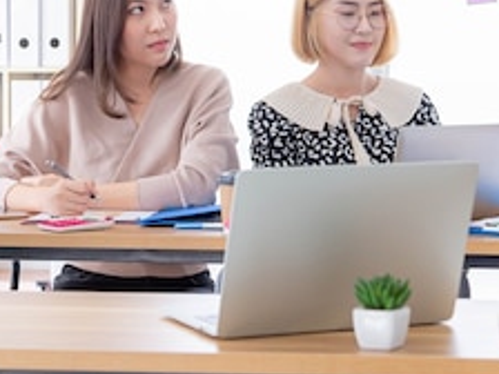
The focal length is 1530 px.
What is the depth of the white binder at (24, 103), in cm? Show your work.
Edges: (13, 79), (13, 127)
Real size ≈ 13.5 cm
Size in pixels = 127 - 79 = 48 px
Depth = focal length · real size / size in pixels = 1530 · 13.5 / 48 = 430.3 cm
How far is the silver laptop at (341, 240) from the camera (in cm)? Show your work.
Edges: (168, 317), (455, 305)
Real size ≈ 32.6 cm
Size in pixels = √((455 - 168)² + (317 - 305)²) = 287 px
Depth = focal length · real size / size in pixels = 1530 · 32.6 / 287 = 173.8 cm
